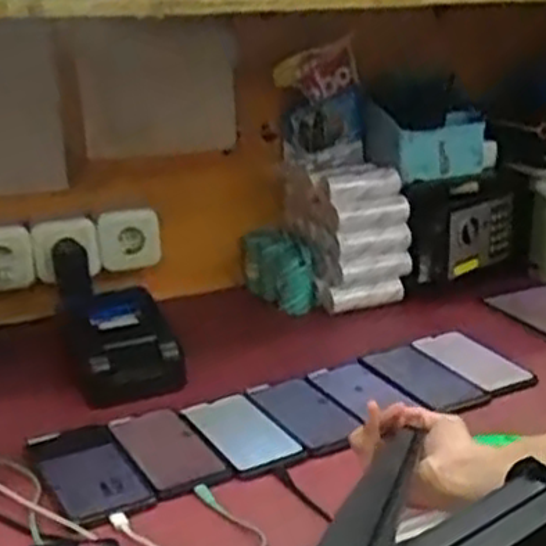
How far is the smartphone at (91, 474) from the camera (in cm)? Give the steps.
Opposite edges: (27, 441), (156, 499)
Actual span across the line of sight ≈ 13.2 cm
Span in pixels = √((156 - 27)² + (499 - 441)²) = 141 px
Focal length ≈ 880 px
Depth = focal length × actual span / span in pixels = 880 × 13.2 / 141 = 82.4 cm
